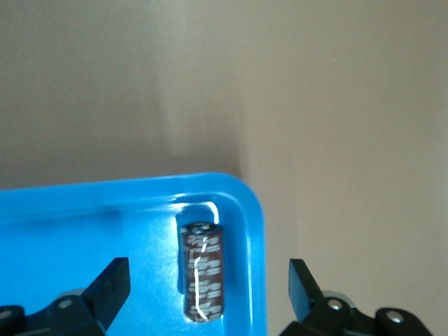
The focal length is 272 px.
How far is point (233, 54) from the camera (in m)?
0.192
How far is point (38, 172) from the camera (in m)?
0.167
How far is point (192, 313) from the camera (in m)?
0.181
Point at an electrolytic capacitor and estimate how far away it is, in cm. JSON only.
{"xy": [203, 270], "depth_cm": 17.4}
